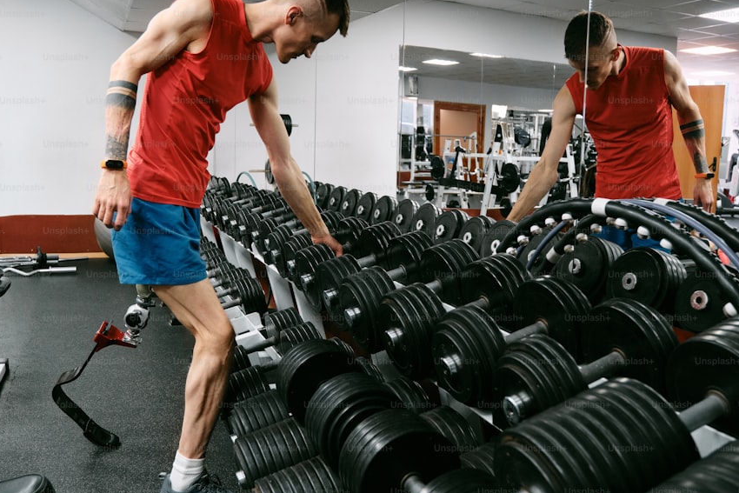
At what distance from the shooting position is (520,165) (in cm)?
290

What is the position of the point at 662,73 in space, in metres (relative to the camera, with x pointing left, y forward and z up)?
(-1.02, 2.03, 0.60)

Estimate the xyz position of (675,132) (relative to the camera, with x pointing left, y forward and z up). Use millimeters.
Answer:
(-1075, 2064, 401)

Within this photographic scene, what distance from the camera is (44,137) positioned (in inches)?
232

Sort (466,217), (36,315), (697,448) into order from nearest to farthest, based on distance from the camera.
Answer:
(697,448)
(466,217)
(36,315)

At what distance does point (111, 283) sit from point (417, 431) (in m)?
4.51

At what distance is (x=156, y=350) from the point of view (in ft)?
11.1

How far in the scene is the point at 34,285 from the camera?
5.03m

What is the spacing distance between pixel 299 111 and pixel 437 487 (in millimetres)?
4835

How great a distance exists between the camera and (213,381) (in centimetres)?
171

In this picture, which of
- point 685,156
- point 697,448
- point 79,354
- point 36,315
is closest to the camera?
point 697,448

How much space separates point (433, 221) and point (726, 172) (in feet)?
4.04

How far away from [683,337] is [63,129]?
595cm

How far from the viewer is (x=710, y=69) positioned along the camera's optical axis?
2.02 metres

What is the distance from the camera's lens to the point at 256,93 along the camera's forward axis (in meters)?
1.95

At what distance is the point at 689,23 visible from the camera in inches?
83.8

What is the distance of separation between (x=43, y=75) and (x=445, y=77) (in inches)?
167

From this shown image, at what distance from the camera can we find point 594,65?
2.20 meters

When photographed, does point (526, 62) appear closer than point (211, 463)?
No

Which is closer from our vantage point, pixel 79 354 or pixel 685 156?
pixel 685 156

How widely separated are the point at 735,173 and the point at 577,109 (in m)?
0.71

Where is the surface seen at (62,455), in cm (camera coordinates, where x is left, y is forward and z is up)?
(115, 220, -78)
